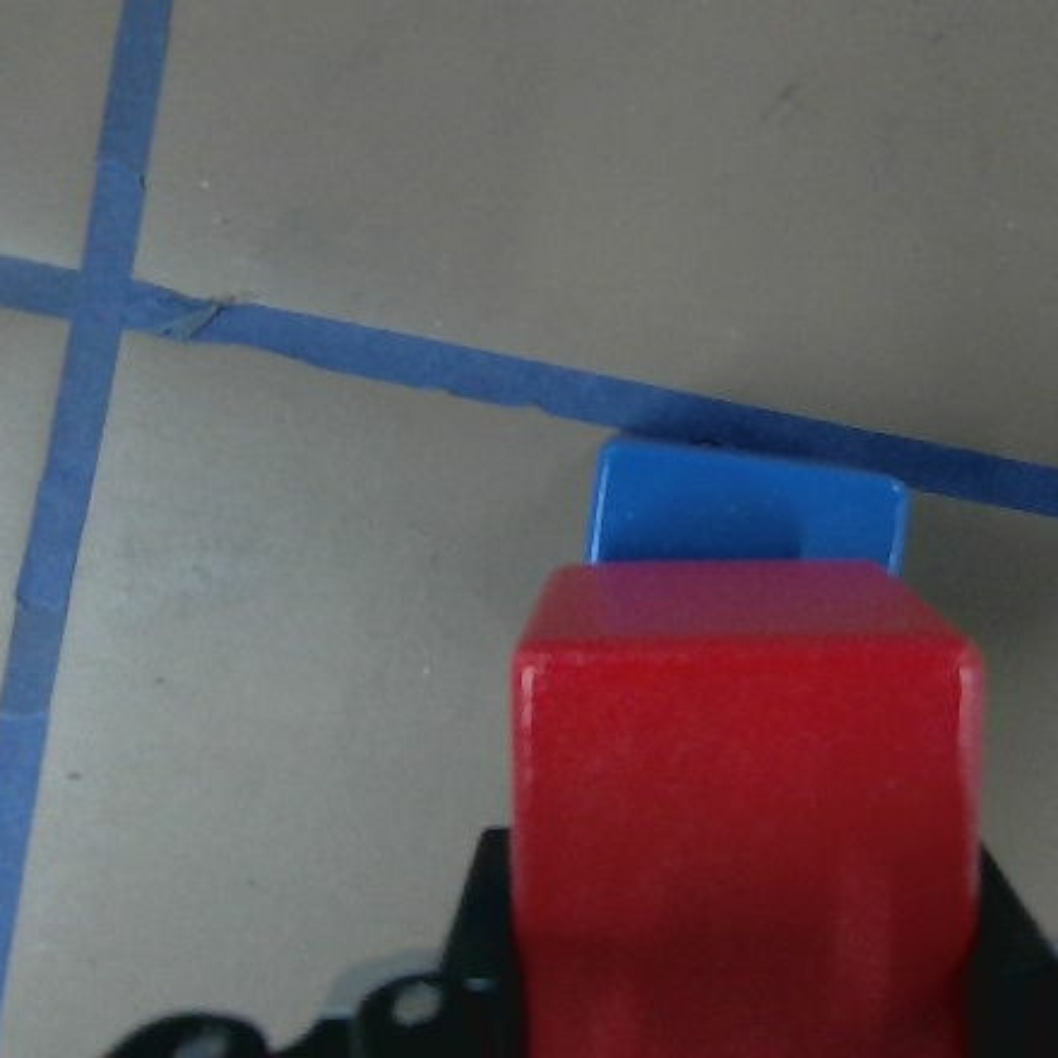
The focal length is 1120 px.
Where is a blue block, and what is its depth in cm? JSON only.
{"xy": [669, 503], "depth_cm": 17.6}
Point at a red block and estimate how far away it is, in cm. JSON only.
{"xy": [749, 734], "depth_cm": 11.6}
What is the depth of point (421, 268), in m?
0.22
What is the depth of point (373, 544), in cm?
22.4
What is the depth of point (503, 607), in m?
0.23
